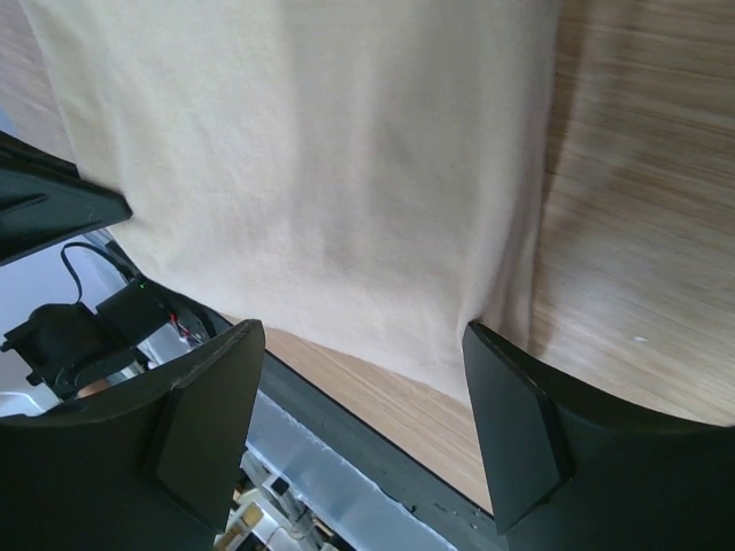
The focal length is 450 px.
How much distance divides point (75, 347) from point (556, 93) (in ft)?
1.596

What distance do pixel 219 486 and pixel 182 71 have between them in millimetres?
151

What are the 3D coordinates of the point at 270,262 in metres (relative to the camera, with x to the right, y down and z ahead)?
(-0.044, -0.006, 0.201)

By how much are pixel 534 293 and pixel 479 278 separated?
3.5 cm

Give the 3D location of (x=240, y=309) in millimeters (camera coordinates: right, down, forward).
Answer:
(-68, 18, 238)

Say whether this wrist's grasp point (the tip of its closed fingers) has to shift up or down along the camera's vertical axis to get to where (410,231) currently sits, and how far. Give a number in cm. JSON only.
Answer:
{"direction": "up", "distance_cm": 3.2}

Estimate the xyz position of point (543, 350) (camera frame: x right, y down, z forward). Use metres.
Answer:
(0.069, 0.030, 0.177)

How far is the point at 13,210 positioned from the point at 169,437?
20.1cm

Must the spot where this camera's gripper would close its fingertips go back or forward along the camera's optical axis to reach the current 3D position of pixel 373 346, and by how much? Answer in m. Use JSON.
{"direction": "forward", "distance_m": 0.044}

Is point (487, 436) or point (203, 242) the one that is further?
point (203, 242)

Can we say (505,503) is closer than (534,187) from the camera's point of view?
Yes

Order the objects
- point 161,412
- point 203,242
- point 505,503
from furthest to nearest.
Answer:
1. point 203,242
2. point 505,503
3. point 161,412

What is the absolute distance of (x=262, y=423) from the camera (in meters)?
0.627

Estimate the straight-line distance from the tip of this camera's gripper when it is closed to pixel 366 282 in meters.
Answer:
0.027

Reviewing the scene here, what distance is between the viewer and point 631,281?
0.439 ft

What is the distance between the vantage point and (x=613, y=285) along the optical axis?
0.453ft

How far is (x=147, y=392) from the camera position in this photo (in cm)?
8.4

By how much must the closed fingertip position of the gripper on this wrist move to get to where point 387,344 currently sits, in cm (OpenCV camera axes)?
(1.0, 1.1, 3.7)

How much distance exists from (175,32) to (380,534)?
585 millimetres

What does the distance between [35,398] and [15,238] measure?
0.883 feet

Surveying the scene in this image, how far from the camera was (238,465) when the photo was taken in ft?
0.405

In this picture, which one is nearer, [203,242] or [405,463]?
[203,242]

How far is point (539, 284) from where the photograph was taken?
158mm

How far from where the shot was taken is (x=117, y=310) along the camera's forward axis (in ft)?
1.600

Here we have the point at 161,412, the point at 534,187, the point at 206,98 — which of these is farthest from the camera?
the point at 206,98

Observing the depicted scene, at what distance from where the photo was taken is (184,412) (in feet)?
0.284

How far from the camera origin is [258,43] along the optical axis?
0.147 m
